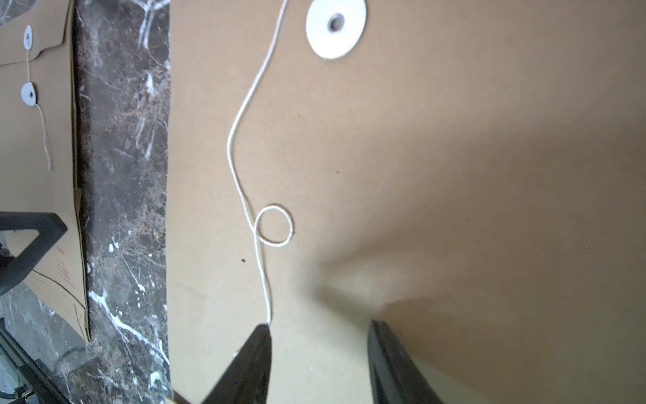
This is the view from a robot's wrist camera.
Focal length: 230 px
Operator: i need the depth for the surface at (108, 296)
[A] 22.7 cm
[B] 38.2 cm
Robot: [A] 22.7 cm
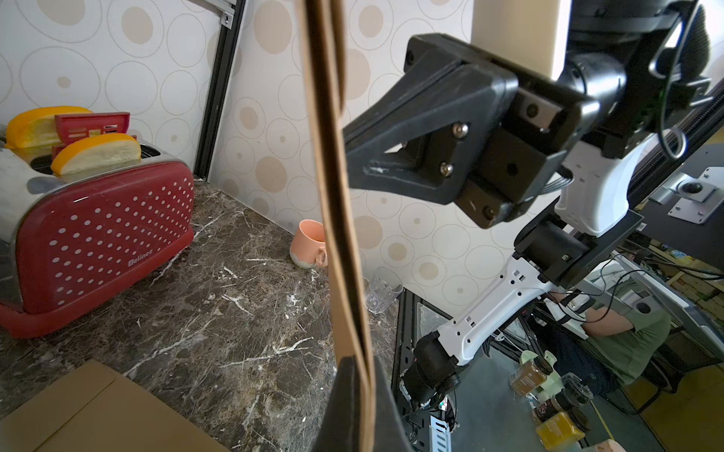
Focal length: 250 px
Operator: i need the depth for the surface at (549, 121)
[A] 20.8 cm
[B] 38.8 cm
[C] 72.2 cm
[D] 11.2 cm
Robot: [D] 11.2 cm
